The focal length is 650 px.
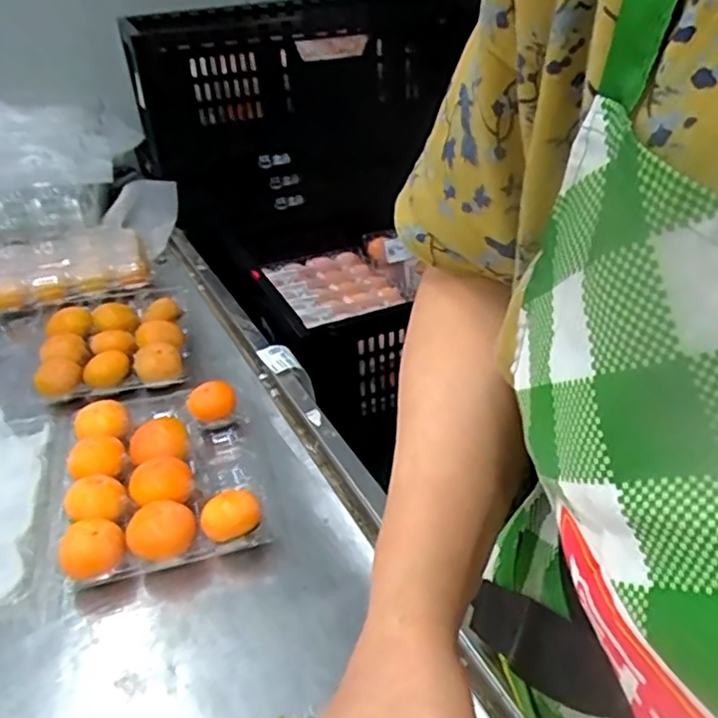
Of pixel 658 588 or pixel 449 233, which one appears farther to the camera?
pixel 449 233

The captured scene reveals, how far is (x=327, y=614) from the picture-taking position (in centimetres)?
46.7

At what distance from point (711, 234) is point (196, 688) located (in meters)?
0.415

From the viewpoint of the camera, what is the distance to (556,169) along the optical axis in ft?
0.777

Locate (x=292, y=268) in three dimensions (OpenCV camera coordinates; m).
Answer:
(-0.117, -0.159, 1.135)

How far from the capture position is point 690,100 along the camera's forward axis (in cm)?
17.0

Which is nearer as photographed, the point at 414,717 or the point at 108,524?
the point at 414,717

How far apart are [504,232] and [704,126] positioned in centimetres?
11.7

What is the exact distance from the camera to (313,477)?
59.2 cm

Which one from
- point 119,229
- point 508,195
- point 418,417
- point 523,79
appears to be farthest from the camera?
point 119,229

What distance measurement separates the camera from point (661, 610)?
178 millimetres

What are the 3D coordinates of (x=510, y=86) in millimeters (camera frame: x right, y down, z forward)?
(58, -104, 247)

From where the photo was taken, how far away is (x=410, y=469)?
28.8 cm

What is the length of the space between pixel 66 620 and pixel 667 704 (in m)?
0.426

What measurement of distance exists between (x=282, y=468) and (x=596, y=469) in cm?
44.4

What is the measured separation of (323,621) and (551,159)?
0.360 meters

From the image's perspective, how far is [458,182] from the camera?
0.949 feet

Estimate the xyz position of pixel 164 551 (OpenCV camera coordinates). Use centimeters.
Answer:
(-14.8, 14.6, 49.1)

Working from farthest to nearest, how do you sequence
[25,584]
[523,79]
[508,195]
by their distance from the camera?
1. [25,584]
2. [508,195]
3. [523,79]

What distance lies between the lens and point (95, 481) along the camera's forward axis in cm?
53.7

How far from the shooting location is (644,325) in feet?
0.554

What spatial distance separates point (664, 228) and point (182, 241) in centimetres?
95.3

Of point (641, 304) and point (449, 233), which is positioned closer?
point (641, 304)
